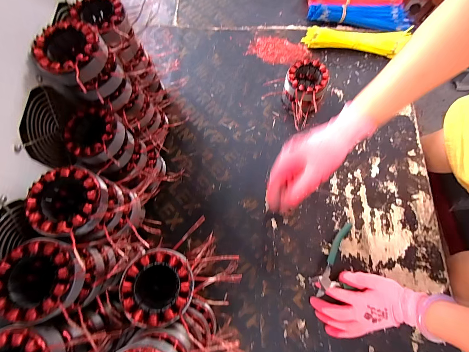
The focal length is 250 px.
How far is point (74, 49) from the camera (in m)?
0.33
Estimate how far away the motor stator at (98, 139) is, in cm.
39.3
